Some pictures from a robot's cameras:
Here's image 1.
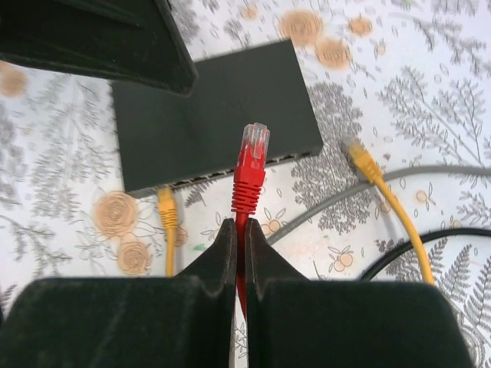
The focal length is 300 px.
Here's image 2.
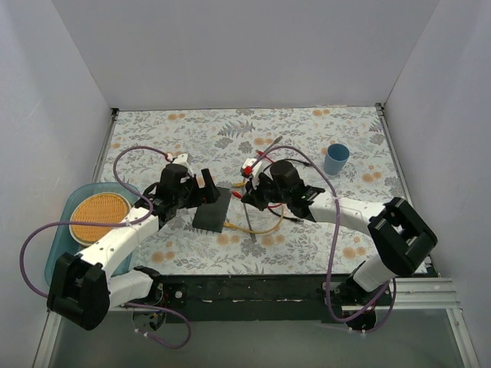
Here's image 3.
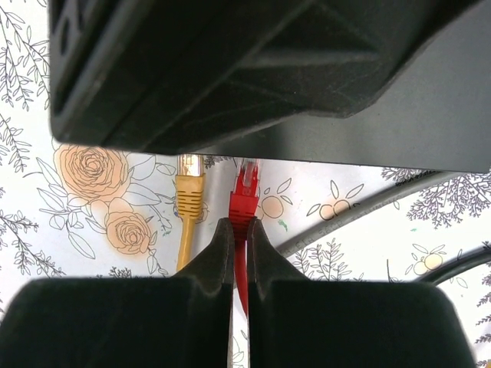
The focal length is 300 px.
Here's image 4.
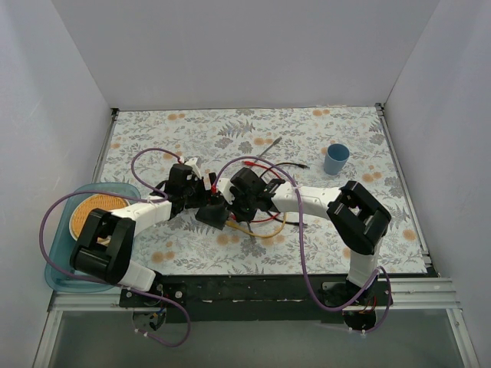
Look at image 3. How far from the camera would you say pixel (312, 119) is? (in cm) 11.9 cm.
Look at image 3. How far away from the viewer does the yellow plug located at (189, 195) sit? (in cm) 14.6 cm.
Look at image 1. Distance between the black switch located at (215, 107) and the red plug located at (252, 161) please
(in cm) 11.8 cm.
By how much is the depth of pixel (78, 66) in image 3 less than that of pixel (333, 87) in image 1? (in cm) 23.5 cm.
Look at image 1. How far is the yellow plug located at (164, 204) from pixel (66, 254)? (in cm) 9.9 cm.
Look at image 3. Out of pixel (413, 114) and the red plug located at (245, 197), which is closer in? Pixel (413, 114).
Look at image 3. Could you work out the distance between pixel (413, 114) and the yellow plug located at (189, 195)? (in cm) 10.2 cm.
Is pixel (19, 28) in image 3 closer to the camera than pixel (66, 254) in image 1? Yes.
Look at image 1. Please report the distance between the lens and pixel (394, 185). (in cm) 24.3 cm.
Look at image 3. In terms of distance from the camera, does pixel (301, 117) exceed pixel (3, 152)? No.
